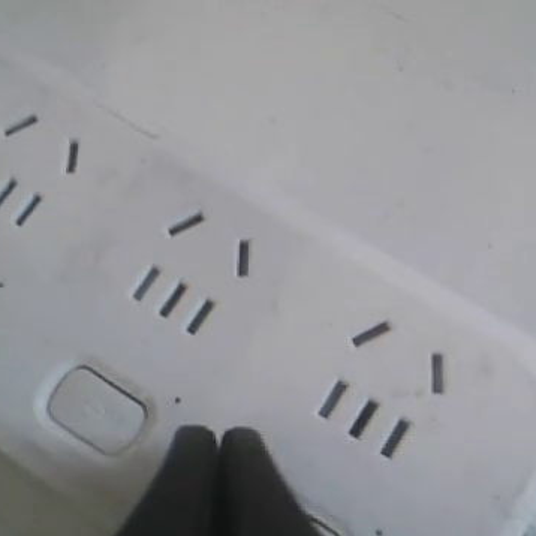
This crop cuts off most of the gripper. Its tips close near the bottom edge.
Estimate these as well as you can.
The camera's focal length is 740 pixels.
Input: How far must you still advance to be level with the power strip at (83, 295)? Round it. Use a full sentence.
Output: Moving straight along its axis, the tool tip reaches the level of the power strip at (83, 295) after 2 centimetres.
Input: Quick one: is the power strip at (83, 295) leftward of the tool tip?
Output: yes
